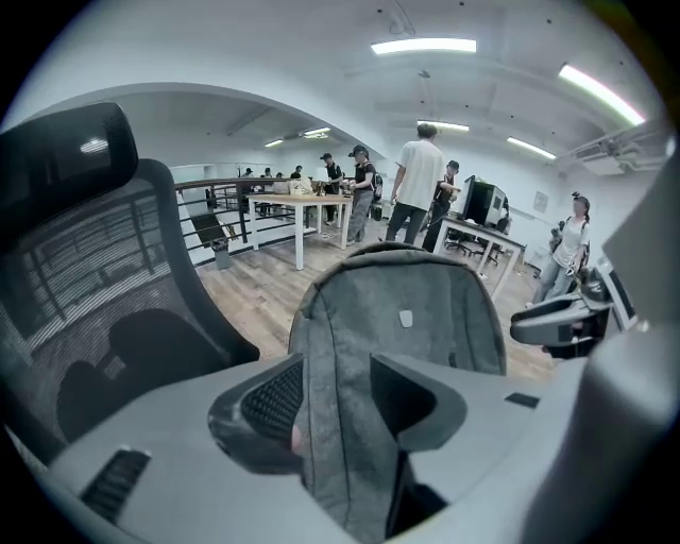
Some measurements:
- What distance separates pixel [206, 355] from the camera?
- 24.1 cm
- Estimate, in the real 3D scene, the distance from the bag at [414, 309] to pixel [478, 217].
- 189.1 cm
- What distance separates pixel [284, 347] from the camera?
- 88.6 cm
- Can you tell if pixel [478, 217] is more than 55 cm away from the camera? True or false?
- true
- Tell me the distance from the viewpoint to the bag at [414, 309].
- 21.1 cm
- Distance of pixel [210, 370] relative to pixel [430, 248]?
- 270.9 cm
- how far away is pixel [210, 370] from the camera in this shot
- 24.3 cm
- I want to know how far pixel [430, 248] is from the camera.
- 226.6 cm
